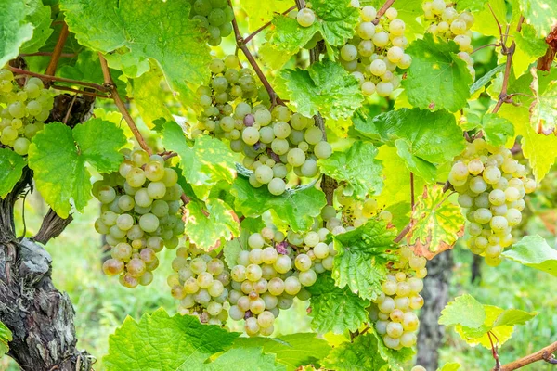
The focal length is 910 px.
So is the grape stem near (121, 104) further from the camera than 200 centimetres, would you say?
no
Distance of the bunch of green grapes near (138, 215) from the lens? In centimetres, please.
I'd say 73.8 centimetres.
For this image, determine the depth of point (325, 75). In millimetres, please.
Point (325, 75) sits about 731 millimetres away.
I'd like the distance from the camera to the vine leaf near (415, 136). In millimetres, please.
It's about 761 millimetres away.
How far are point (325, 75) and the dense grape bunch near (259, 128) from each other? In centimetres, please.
It comes to 6.9 centimetres.
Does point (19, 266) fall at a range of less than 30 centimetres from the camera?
no
